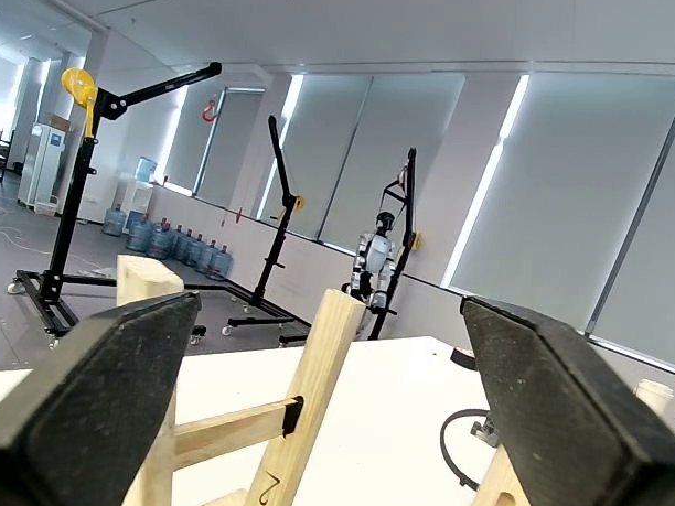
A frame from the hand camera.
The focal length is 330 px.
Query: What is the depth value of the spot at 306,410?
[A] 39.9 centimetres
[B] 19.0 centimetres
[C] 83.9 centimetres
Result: [B]
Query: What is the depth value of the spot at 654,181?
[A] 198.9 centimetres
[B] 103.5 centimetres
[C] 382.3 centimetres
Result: [A]
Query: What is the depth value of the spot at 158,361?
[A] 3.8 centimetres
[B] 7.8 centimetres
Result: [B]
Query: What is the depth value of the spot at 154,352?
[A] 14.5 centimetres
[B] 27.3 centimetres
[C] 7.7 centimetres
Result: [C]
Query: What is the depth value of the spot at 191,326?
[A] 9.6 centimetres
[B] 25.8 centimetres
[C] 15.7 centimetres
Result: [A]
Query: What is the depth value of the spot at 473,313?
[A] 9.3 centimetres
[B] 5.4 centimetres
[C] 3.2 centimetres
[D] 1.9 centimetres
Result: [A]
